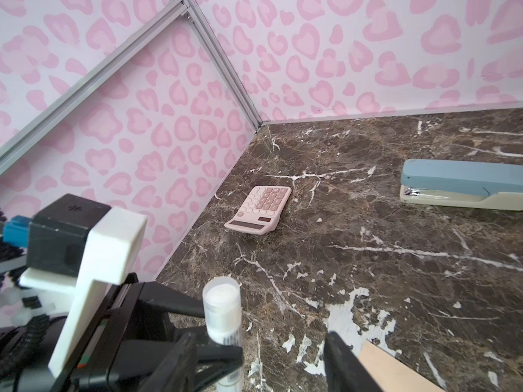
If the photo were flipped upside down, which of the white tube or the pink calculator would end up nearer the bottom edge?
the pink calculator
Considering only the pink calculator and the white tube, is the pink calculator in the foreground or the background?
the background
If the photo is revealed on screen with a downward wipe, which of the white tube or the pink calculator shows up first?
the pink calculator
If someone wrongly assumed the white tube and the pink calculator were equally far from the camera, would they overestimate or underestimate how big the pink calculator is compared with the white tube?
underestimate
